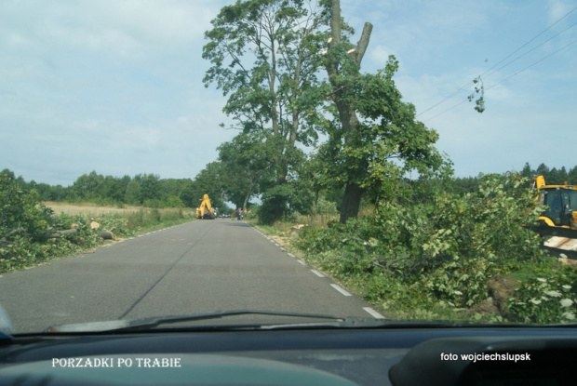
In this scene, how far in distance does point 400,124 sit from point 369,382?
53.6ft

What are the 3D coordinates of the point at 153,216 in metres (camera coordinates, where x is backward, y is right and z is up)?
(-42.25, -10.84, -1.86)

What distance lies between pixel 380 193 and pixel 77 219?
10684 mm

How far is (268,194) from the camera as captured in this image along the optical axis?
137 feet

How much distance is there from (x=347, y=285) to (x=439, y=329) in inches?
308

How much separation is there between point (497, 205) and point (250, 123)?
34.0 meters

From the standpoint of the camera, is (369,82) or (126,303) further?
(369,82)

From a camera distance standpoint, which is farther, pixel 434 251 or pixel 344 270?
pixel 344 270

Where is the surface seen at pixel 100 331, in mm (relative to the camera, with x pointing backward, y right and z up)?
(-2830, -1006, -744)

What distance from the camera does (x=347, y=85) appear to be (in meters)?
18.4

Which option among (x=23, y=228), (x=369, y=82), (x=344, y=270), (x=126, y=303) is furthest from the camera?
(x=369, y=82)

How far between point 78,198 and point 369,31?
47400 millimetres

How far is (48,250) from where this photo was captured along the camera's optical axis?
592 inches

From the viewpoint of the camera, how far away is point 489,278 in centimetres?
906

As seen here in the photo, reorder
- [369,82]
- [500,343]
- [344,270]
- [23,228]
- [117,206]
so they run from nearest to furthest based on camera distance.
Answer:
[500,343]
[344,270]
[23,228]
[369,82]
[117,206]

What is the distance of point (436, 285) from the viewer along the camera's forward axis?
9086 millimetres

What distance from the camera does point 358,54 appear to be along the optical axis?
776 inches

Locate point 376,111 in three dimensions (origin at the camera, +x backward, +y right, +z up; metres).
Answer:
(-17.80, 2.97, 2.76)

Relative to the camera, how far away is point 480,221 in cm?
985

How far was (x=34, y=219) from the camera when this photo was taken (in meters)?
15.4

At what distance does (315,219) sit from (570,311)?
2667cm

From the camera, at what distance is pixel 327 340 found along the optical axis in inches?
100

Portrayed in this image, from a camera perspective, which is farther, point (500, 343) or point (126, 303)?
point (126, 303)
